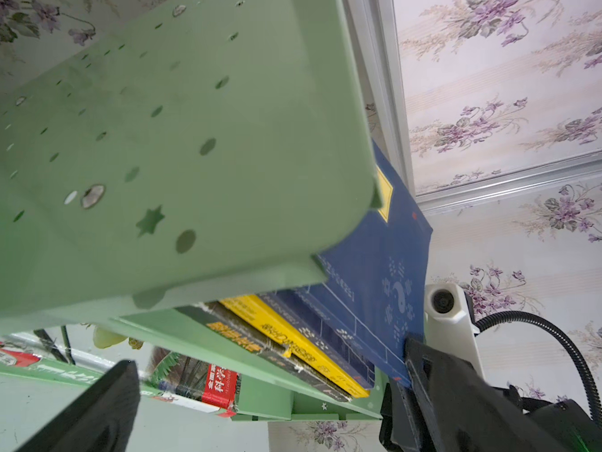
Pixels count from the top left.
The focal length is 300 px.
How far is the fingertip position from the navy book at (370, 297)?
4.1 in
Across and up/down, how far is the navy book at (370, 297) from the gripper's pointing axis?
Right 2.0 in, then down 1.8 in
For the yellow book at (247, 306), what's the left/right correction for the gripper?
Left 0.6 in
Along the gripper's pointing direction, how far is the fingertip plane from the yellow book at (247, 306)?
1.0 in
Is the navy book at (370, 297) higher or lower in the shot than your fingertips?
Higher
